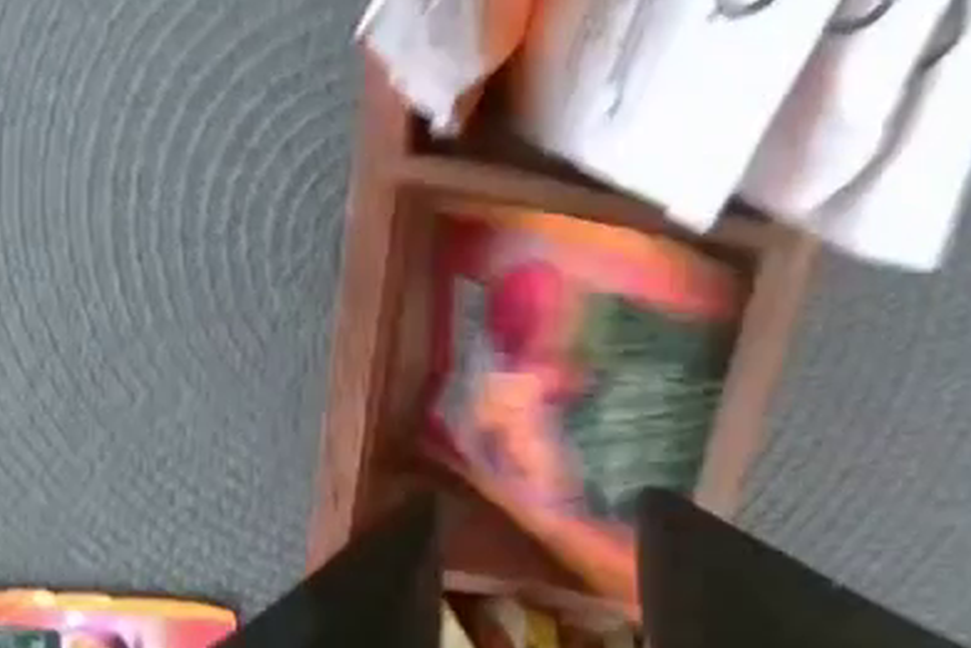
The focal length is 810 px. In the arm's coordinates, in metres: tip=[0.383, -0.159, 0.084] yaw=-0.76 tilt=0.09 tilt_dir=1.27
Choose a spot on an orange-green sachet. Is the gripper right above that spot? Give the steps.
Orange-green sachet: pixel (577, 396)
Where the gripper would land: (533, 418)
Offset right in the image ≈ 0.008 m
Offset up in the image ≈ 0.005 m
Image right, in the arm's axes = (cos(yaw), sin(yaw)) = (cos(-0.76), sin(-0.76)) = (0.725, -0.689)
Image up, in the arm's axes = (-sin(yaw), cos(yaw)) = (0.689, 0.725)
Move = offset right × image right + offset up × image up = 0.008 × (0.725, -0.689) + 0.005 × (0.689, 0.725) = (0.009, -0.002) m
New position = tip + move = (0.383, -0.159) + (0.009, -0.002) = (0.392, -0.161) m
Length of the move = √(0.009² + (-0.002)²) = 0.009 m
Lined up (within 0.02 m)? 0.009 < 0.02, so yes
